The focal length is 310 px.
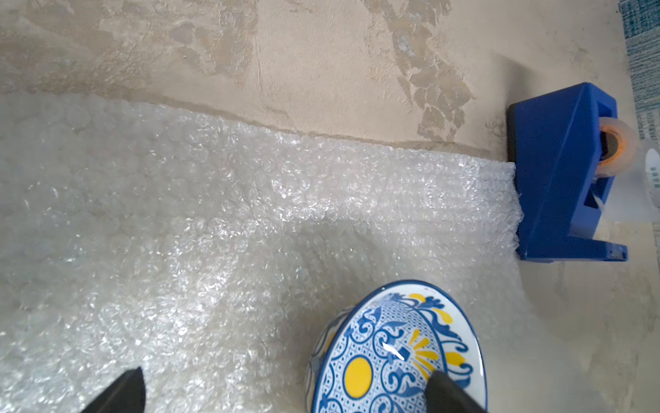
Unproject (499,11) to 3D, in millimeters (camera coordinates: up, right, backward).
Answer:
(192, 175, -335)

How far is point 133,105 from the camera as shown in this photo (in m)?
0.144

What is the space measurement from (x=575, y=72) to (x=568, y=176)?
214 mm

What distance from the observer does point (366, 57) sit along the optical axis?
0.231m

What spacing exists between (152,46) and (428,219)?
0.720 ft

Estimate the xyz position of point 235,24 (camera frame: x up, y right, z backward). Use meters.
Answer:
(0.103, -0.058, -0.175)

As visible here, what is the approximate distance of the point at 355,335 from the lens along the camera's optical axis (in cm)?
20.6

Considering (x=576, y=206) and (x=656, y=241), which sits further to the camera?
(x=656, y=241)

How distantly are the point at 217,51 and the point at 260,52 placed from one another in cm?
2.7

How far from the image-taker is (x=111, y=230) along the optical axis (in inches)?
5.42

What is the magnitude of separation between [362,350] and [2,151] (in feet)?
0.709

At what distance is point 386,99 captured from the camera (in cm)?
23.9

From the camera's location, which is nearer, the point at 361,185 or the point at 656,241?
the point at 361,185

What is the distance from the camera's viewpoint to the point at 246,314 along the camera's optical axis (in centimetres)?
17.2

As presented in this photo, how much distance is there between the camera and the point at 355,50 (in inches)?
8.87

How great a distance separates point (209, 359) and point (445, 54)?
0.288 metres

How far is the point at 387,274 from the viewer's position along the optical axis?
0.229 meters

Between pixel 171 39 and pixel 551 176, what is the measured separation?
32.5cm

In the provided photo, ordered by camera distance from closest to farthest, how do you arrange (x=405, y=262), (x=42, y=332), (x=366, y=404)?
(x=42, y=332)
(x=366, y=404)
(x=405, y=262)

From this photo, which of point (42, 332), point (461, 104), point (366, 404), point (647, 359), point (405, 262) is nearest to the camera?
point (42, 332)

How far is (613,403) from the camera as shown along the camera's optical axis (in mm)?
417

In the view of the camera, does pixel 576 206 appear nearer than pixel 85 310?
No

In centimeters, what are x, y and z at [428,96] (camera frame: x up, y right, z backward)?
(8.7, 8.1, -26.5)
